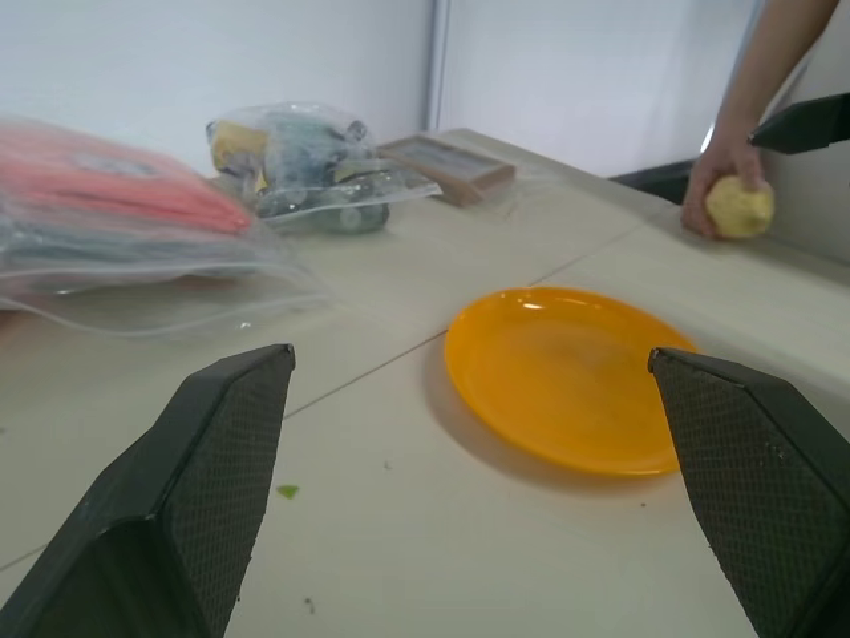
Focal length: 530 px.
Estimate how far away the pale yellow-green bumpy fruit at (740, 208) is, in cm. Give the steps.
True size ≈ 6.8 cm
Opposite edges: (740, 178), (740, 239)
Size in the image = 239 - 178 = 61 px
Distance from the camera = focal length · true size / size in the image = 530 · 6.8 / 61 = 59.1 cm
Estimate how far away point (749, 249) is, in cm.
59.0
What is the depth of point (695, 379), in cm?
8.8
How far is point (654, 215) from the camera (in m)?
0.660
